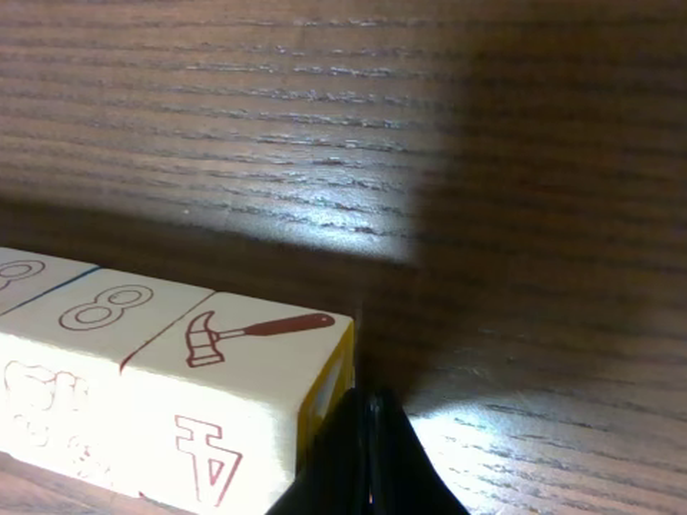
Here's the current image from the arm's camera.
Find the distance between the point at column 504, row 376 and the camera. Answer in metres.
0.088
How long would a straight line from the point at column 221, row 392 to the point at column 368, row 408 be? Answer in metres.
0.026
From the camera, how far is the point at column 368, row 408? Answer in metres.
0.083
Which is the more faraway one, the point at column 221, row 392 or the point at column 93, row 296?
point at column 93, row 296
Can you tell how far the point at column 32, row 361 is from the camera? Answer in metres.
0.085
